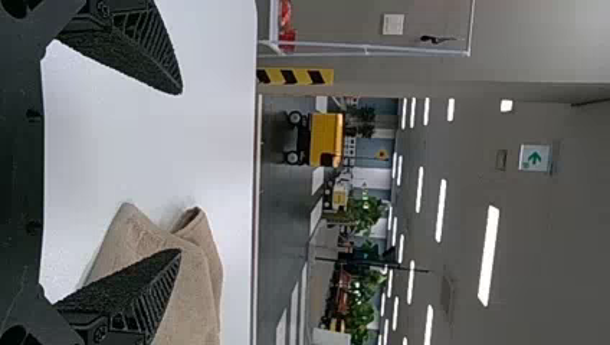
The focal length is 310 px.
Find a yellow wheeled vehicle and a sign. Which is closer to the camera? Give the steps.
Yellow wheeled vehicle: pixel (318, 153), depth ≈ 418.2 cm
Sign: pixel (534, 155), depth ≈ 273.2 cm
Depths: 273.2 < 418.2
Answer: sign
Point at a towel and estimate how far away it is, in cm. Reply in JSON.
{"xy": [135, 239], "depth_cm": 29.5}
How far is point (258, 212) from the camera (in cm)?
331.6
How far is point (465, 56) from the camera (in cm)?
188.2
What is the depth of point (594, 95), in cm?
209.4
